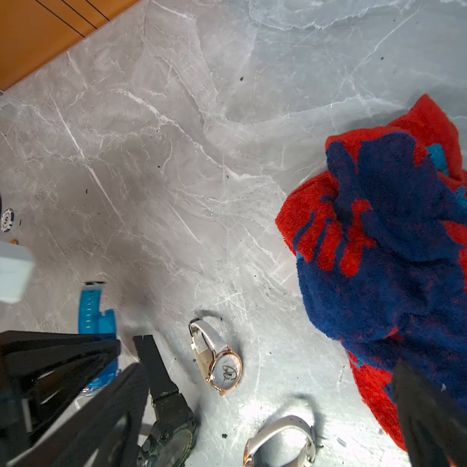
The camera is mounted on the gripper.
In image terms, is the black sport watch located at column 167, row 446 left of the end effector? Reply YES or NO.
YES.
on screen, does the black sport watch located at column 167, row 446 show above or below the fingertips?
In the image, the black sport watch located at column 167, row 446 is below the fingertips.
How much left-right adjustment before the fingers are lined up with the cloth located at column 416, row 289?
8.7 centimeters to the right to line up with the cloth located at column 416, row 289.
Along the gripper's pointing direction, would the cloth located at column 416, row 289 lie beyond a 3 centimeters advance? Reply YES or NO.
YES.
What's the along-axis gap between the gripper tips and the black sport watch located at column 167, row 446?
I'd say 5.8 centimeters.
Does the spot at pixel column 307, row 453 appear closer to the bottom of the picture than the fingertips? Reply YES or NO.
YES.
